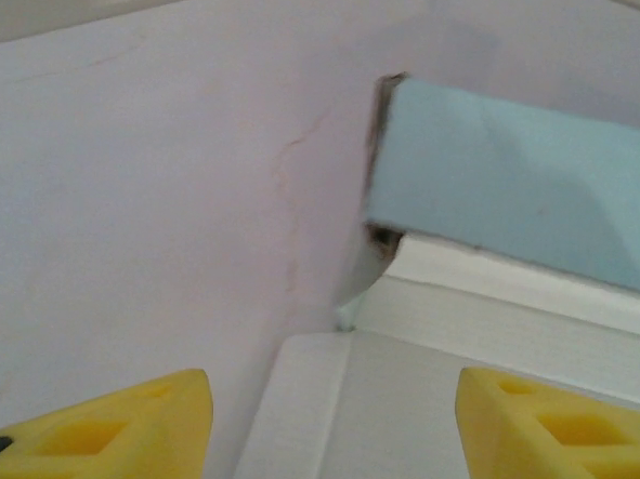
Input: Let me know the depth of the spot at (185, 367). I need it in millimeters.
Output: Approximately 172 mm
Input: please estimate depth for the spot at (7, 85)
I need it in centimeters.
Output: Approximately 28.9 cm
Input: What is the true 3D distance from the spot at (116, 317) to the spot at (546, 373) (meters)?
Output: Approximately 0.185 m
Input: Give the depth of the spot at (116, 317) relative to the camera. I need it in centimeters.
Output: Approximately 18.4 cm
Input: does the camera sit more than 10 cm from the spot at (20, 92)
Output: Yes
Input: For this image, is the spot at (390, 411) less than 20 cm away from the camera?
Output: Yes
